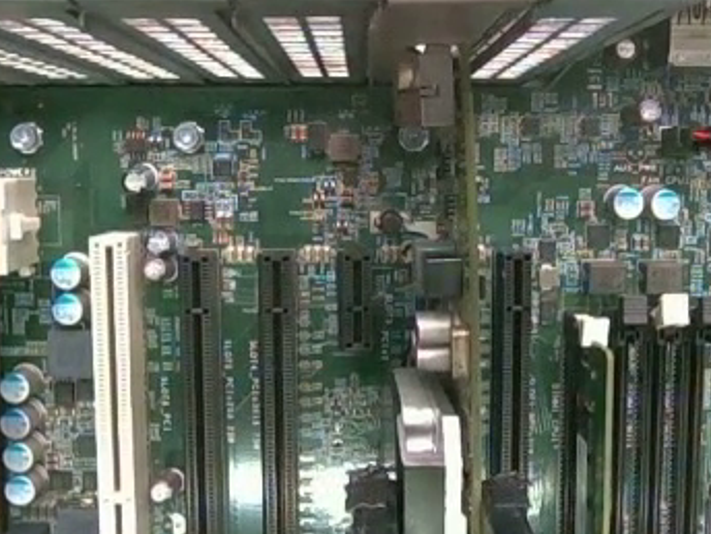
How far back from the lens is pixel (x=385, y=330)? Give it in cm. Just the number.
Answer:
21.7
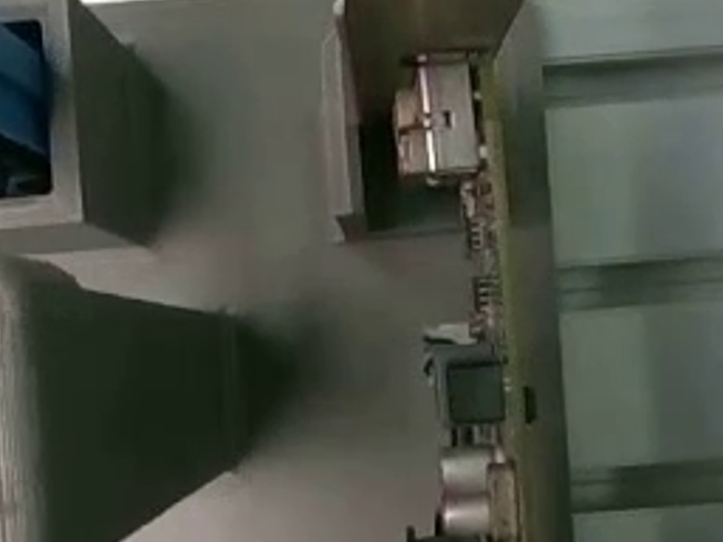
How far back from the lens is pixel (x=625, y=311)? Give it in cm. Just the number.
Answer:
21.6
